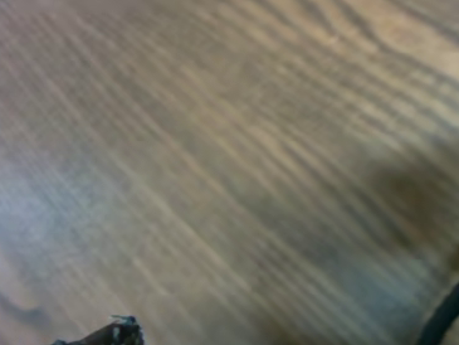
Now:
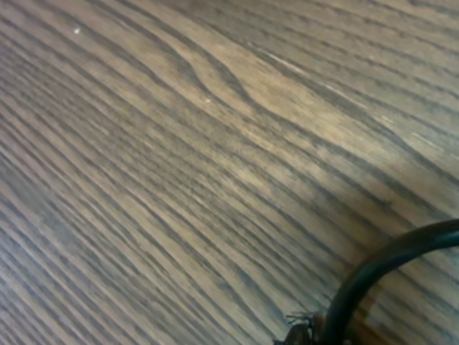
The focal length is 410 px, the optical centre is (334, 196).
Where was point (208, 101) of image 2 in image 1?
[334, 39]
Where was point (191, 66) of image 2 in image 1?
[318, 6]
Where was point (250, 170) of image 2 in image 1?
[375, 105]
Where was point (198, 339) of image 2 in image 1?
[324, 253]
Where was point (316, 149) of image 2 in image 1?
[439, 85]
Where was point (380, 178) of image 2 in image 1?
out of view
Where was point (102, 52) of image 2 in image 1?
out of view
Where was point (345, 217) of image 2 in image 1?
out of view
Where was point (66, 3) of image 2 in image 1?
out of view
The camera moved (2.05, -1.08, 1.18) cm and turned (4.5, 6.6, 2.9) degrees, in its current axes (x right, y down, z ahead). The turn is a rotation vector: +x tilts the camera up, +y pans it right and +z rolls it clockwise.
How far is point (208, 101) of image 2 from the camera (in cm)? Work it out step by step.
In image 1: (334, 39)
Lens distortion: small
With the camera's turn undone = (334, 39) rotated by (-4.5, -6.6, -2.9) degrees = (280, 75)
Parallax in x = 280 - 208 = 72 px
Pixels from centre = 280 - 334 = -54 px
Depth = (focal length × move right - pixels from centre × move ahead) / parallax = (410 × 2.05 - (-54) × 1.18) / 72 = (840.5 - (-63.72)) / 72 = 904.22 / 72 = 12.6 cm
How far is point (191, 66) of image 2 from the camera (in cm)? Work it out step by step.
In image 1: (318, 6)
Lens distortion: small
With the camera's turn undone = (318, 6) rotated by (-4.5, -6.6, -2.9) degrees = (263, 44)
Parallax in x = 263 - 191 = 72 px
Pixels from centre = 263 - 334 = -71 px
Depth = (focal length × move right - pixels from centre × move ahead) / parallax = (410 × 2.05 - (-71) × 1.18) / 72 = (840.5 - (-83.78)) / 72 = 924.28 / 72 = 12.8 cm
